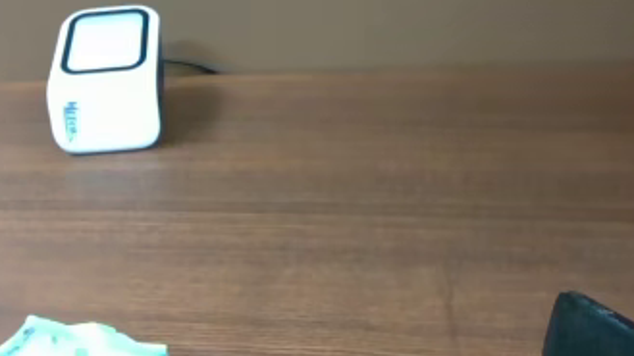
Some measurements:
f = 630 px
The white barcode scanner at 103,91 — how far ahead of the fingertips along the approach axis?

around 0.382 metres

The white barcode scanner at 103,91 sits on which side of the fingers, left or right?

left

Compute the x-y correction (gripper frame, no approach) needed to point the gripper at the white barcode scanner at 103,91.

0.116 metres to the left, then 0.135 metres down

